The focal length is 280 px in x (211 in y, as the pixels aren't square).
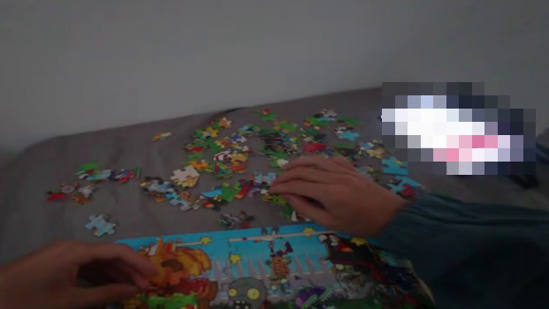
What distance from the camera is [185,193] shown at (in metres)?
0.333

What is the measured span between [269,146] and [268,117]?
0.086m

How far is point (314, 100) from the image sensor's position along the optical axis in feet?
1.657

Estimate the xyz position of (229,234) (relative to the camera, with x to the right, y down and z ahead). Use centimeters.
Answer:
(-4.8, 11.4, 29.4)

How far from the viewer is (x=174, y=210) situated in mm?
314

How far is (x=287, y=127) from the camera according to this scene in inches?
17.66

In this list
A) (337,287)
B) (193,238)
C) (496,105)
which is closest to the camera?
(337,287)

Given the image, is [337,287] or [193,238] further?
[193,238]

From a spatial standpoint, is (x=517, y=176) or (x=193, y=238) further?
(x=517, y=176)

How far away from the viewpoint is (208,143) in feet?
1.347

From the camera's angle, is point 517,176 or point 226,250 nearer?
point 226,250

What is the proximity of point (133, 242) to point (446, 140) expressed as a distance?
416 millimetres

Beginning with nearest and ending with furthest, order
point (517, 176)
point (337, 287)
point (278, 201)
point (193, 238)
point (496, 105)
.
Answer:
point (337, 287)
point (193, 238)
point (278, 201)
point (517, 176)
point (496, 105)

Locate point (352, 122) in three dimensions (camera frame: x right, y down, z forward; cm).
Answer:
(11.2, -6.2, 46.3)

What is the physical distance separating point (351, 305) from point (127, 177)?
1.007 feet

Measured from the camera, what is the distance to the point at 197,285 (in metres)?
0.243

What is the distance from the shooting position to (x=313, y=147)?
1.366 ft

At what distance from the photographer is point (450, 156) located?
40.1 centimetres

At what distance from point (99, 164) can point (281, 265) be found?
0.297 meters

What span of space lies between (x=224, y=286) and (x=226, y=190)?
0.140 m

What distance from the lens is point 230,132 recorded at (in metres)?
0.435

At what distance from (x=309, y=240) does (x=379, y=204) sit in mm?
84

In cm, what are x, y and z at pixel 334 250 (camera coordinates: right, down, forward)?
(5.7, 12.7, 28.8)
